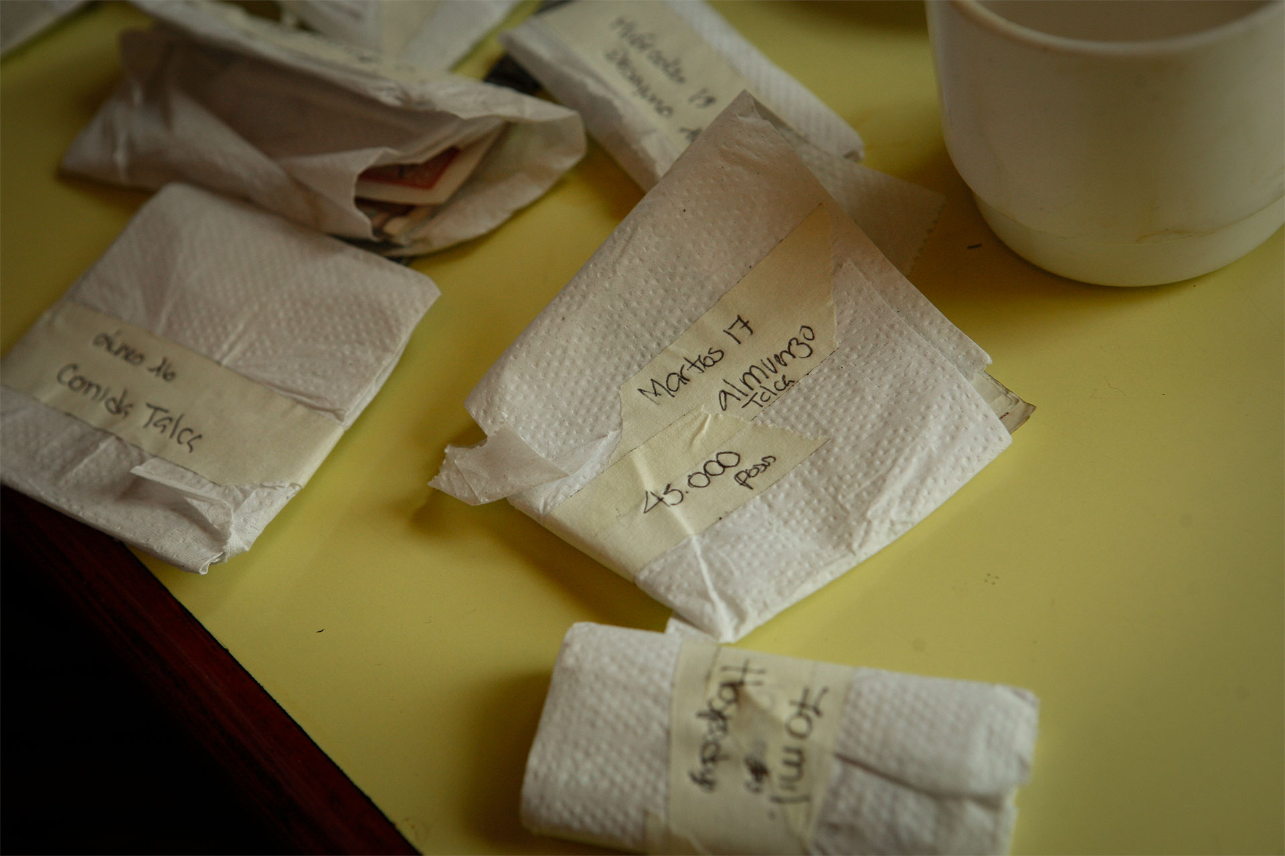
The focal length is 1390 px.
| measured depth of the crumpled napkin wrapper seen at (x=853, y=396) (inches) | 11 |
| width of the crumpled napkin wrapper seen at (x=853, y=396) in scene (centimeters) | 10 |
